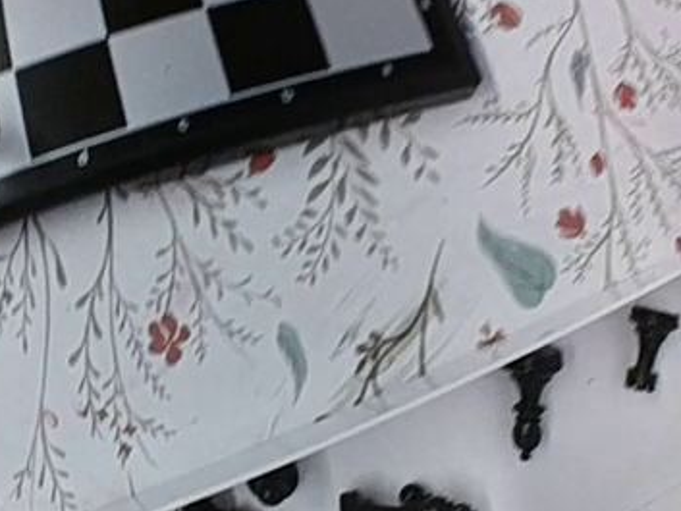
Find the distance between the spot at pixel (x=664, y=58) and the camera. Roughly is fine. About 23cm.
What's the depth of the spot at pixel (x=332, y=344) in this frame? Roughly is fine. About 20cm.
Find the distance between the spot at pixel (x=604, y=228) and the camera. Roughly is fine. About 22cm.
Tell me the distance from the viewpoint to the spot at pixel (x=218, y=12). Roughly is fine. About 19cm.
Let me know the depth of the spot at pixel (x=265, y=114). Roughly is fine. About 19cm.
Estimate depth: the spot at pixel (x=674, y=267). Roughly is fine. About 22cm.
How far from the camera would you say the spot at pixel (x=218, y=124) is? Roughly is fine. About 19cm.
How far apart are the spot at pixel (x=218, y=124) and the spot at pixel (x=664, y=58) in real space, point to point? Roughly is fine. About 17cm.
